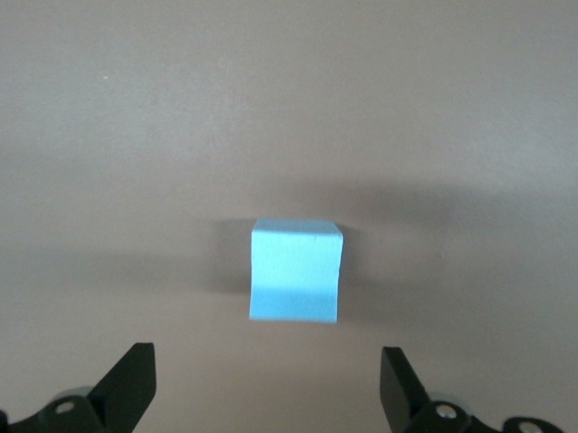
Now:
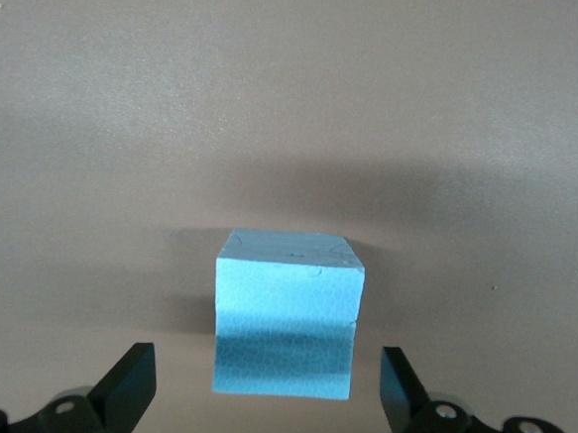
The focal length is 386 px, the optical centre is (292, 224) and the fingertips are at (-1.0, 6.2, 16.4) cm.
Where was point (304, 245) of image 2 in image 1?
[306, 225]
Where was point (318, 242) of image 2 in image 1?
[316, 223]
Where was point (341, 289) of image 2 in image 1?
[328, 249]
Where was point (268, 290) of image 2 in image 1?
[283, 252]
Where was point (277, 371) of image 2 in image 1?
[290, 305]
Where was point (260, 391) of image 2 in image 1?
[280, 318]
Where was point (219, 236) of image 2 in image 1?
[249, 223]
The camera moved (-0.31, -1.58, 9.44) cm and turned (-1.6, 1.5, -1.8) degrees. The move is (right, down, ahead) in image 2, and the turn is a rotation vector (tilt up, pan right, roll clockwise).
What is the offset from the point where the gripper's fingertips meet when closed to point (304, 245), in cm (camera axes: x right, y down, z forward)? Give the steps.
In image 1: (306, 225)
Lens distortion: small
Corrected for the turn = (306, 225) rotated by (1.6, -1.5, 1.8) degrees = (296, 215)
Disparity in y = 215 - 245 = -30 px
Pixels from centre = 215 - 224 = -9 px
Depth = (focal length * move down - pixels from centre * move ahead) / disparity = (386 * (-1.58) - (-9) * 9.44) / (-30) = (-609.88 - (-84.96)) / (-30) = -524.92 / (-30) = 17.5 cm
Right of the camera = (x - centre x) * depth / focal length = (304 - 292) * 17.5 / 386 = 0.5 cm
Down from the camera = (y - centre y) * depth / focal length = (245 - 224) * 17.5 / 386 = 1.0 cm
From the fingertips = (right, down, depth) - fingertips = (0.5, 1.0, 17.5) - (-1.0, 6.2, 16.4) = (1.5, -5.2, 1.1) cm
Between the fingers? no
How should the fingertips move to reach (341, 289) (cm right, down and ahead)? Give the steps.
In image 1: (328, 249)
Lens distortion: small
Corrected for the turn = (328, 249) rotated by (1.6, -1.5, 1.8) degrees = (317, 239)
Disparity in y = 239 - 289 = -50 px
Pixels from centre = 239 - 224 = 15 px
Depth = (focal length * move down - pixels from centre * move ahead) / disparity = (386 * (-1.58) - 15 * 9.44) / (-50) = (-609.88 - 141.6) / (-50) = -751.48 / (-50) = 15.0 cm
Right of the camera = (x - centre x) * depth / focal length = (341 - 292) * 15.0 / 386 = 1.9 cm
Down from the camera = (y - centre y) * depth / focal length = (289 - 224) * 15.0 / 386 = 2.5 cm
From the fingertips = (right, down, depth) - fingertips = (1.9, 2.5, 15.0) - (-1.0, 6.2, 16.4) = (2.9, -3.7, -1.4) cm
Between the fingers? no
